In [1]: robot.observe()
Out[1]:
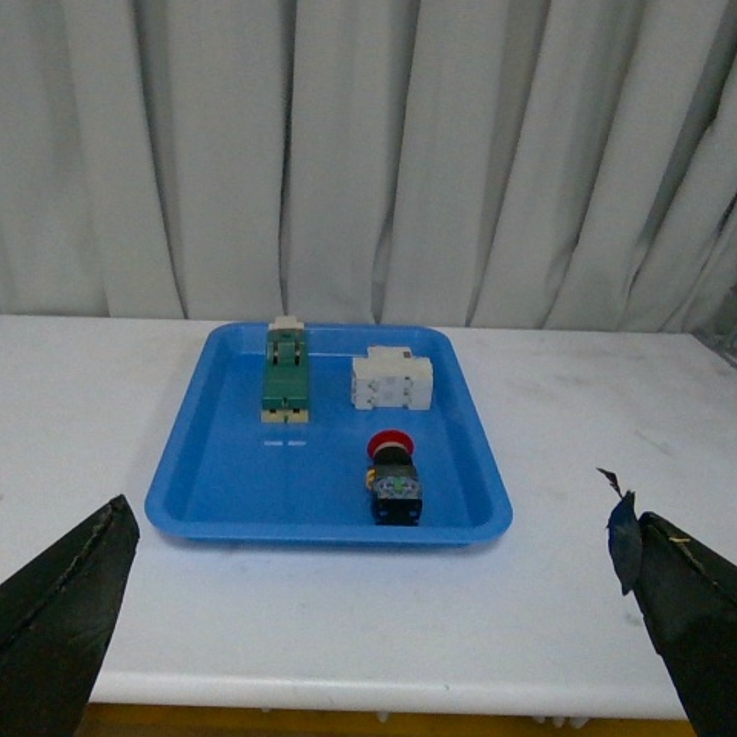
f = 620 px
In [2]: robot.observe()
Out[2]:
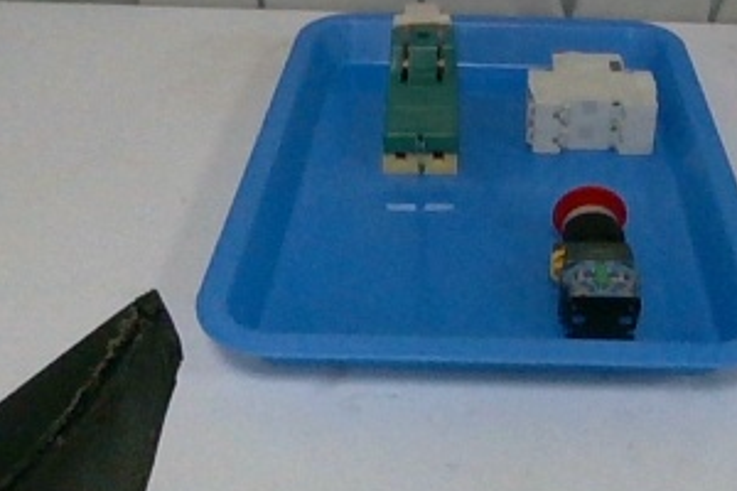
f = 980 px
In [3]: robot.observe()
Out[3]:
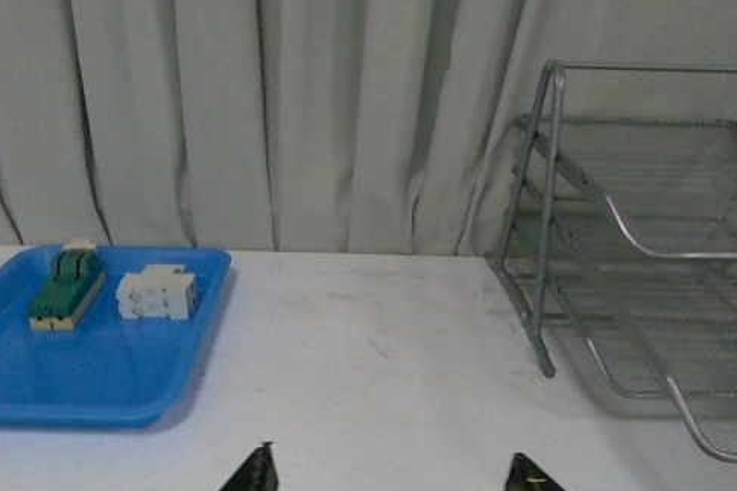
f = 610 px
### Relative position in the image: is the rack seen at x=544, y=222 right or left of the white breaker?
right

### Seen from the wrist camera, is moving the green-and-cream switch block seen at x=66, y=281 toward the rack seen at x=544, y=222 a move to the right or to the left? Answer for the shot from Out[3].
right

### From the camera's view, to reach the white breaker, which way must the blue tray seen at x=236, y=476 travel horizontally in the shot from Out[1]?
right

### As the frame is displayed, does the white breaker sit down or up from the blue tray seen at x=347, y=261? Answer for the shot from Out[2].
up

